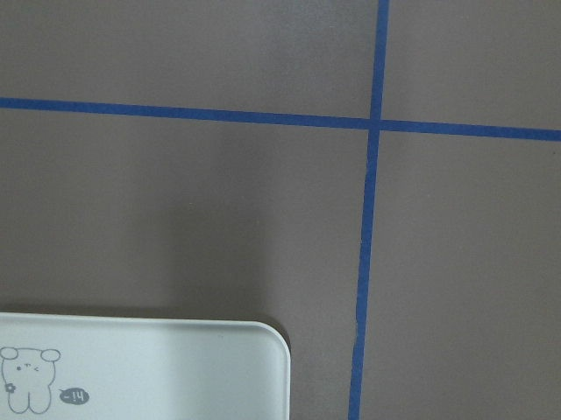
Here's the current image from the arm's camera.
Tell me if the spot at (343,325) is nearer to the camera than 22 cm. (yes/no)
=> No
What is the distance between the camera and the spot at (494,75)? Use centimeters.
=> Approximately 37.2 cm.
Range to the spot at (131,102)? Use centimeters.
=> 38.3 cm or so.
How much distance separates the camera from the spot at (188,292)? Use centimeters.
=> Looks like 38.4 cm.
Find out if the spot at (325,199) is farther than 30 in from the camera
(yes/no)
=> No
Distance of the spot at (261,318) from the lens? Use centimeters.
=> About 38.3 cm.
